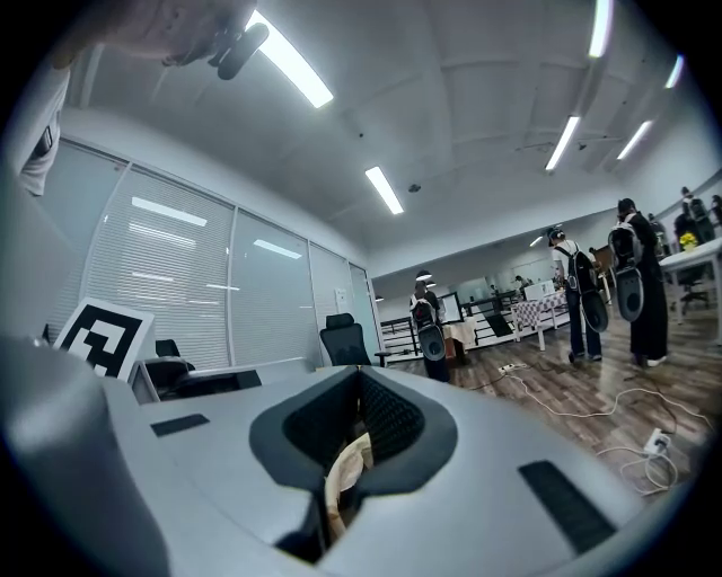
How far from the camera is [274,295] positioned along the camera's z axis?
64.20 inches

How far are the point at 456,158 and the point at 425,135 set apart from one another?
887mm

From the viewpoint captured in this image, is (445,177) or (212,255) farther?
(445,177)

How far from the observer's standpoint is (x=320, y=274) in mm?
2460

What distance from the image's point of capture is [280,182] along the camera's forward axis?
83.02 inches

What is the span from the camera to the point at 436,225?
3.63 metres

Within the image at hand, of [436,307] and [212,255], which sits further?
[436,307]

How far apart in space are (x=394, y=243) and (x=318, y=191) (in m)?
2.09

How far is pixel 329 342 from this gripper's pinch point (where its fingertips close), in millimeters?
1816

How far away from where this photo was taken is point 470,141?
2.19 metres

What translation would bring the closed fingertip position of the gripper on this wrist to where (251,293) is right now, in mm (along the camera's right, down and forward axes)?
(-1024, 30, 1283)

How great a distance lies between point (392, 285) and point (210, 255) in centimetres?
579.1

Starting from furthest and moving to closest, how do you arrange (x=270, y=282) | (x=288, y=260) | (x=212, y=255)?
(x=288, y=260), (x=270, y=282), (x=212, y=255)

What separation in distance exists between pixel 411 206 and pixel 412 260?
1.32 metres

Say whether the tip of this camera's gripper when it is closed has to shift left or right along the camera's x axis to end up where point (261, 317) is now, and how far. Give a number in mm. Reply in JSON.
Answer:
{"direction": "left", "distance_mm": 941}

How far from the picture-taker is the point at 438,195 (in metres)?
3.49

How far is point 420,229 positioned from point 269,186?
10.522 ft

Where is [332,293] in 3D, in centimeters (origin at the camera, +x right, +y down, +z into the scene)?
(-47.8, 13.8, 257.6)

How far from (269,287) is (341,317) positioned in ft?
2.89

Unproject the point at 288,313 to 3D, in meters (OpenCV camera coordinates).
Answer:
(-0.806, 0.315, 1.718)

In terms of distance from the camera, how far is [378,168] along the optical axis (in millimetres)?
1859

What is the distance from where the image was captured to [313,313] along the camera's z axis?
2072 mm

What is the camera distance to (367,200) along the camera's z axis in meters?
3.30

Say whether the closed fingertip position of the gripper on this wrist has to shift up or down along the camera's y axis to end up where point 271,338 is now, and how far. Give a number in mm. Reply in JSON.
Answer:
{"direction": "down", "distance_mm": 458}

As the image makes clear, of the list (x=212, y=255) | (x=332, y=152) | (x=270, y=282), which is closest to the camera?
(x=212, y=255)

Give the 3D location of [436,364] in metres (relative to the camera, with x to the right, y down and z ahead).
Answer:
(0.969, 1.068, 2.033)

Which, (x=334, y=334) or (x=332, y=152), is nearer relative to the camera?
(x=334, y=334)
